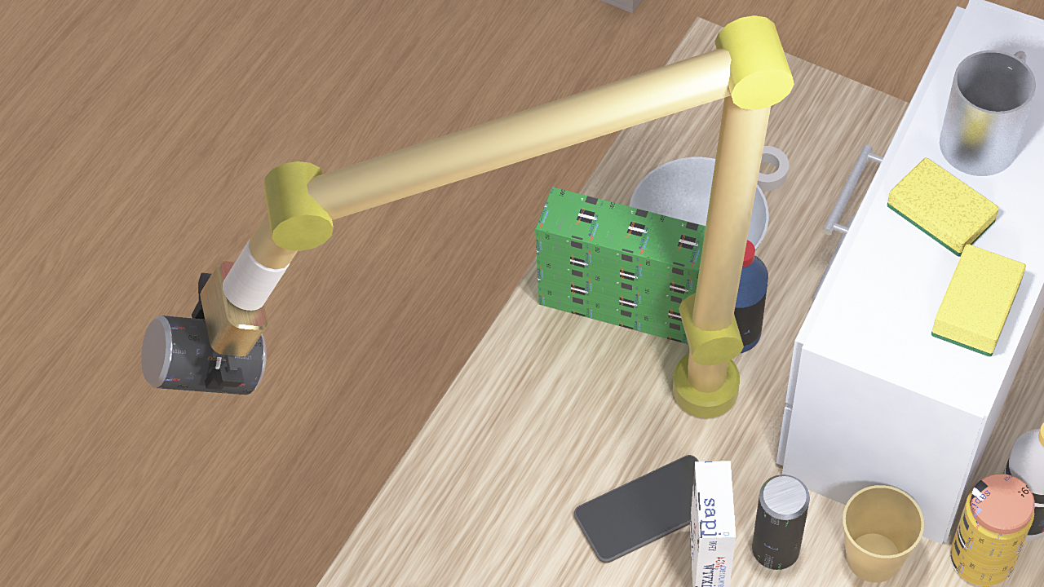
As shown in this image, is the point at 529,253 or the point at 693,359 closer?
the point at 693,359

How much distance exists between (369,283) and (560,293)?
43.39 inches

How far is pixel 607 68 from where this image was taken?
368.8 centimetres

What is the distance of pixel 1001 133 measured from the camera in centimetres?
209.9

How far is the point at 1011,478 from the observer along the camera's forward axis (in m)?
2.132

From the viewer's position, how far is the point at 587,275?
2.345 m

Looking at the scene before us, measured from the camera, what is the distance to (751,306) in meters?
2.306

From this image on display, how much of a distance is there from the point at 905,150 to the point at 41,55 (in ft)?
6.738

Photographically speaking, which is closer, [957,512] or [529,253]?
[957,512]

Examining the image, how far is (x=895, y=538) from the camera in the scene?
7.354ft

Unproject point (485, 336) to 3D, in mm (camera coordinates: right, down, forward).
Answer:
(-43, 51, 2416)

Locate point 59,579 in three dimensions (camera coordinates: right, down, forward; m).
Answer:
(-0.724, 0.447, 3.183)

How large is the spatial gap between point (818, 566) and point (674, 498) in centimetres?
17.5

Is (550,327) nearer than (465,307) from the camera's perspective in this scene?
Yes

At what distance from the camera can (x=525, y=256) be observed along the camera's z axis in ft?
11.404

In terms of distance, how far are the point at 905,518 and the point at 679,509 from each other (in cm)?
25.0

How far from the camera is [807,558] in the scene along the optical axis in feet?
7.376
